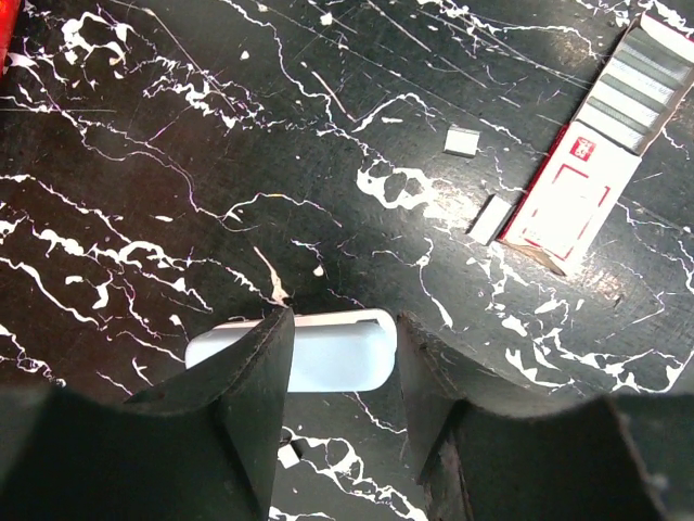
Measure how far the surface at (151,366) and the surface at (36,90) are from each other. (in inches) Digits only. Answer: 6.9
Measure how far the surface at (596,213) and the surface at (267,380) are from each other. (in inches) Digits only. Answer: 7.4
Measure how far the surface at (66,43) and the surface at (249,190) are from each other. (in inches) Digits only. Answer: 5.4
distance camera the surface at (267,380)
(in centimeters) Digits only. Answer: 10.7
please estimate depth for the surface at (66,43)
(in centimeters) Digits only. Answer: 24.2
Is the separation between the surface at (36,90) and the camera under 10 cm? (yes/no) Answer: No.
